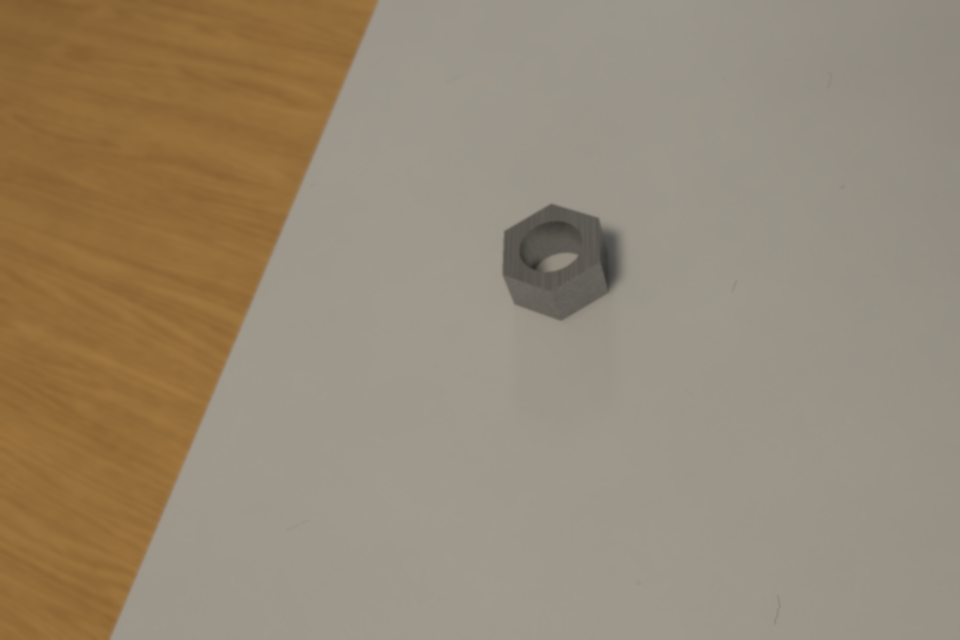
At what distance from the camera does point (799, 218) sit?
0.720 ft

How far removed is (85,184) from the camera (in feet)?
2.393

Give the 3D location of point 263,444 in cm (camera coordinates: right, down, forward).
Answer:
(-4.3, 2.5, 22.2)

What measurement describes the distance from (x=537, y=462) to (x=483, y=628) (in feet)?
0.104

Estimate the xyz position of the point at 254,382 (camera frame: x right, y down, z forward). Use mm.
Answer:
(-47, 13, 232)

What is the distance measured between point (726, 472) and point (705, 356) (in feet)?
0.080

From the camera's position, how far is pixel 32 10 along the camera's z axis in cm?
87.3

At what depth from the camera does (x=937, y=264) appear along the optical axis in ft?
0.673

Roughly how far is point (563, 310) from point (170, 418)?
422 mm

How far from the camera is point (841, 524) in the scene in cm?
18.2

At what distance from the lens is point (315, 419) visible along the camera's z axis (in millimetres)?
222

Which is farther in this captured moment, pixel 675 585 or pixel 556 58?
pixel 556 58

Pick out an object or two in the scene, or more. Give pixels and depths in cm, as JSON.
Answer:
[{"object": "nut", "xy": [550, 241], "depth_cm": 22.7}]

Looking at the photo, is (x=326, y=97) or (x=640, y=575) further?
(x=326, y=97)

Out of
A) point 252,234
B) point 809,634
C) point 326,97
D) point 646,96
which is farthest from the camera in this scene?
point 326,97

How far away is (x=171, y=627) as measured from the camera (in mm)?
203

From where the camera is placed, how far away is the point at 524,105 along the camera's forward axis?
0.259 meters

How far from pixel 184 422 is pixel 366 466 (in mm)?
403
